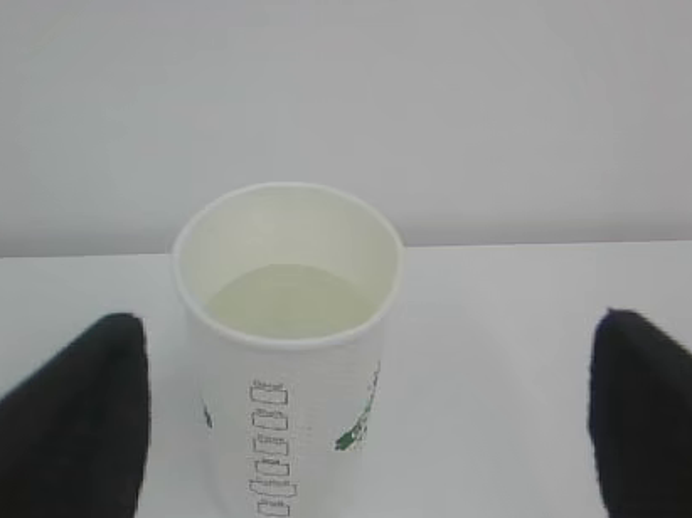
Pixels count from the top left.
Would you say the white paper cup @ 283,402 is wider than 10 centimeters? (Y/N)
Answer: N
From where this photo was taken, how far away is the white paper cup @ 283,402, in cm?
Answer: Depth: 26.3 centimeters.
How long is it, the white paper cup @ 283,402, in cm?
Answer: 12.9 centimeters.
